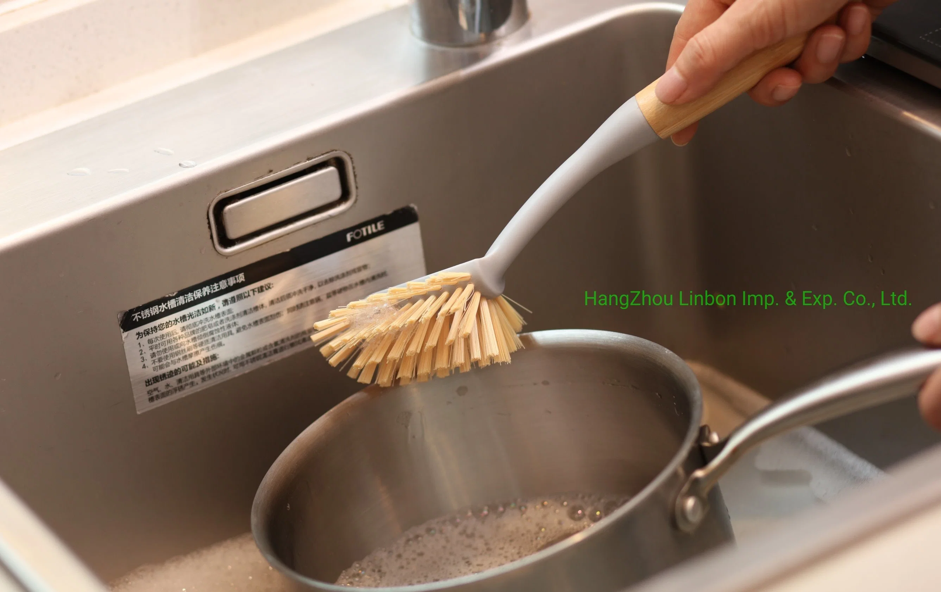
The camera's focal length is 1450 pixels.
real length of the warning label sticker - 0.136 m
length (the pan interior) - 0.187 m
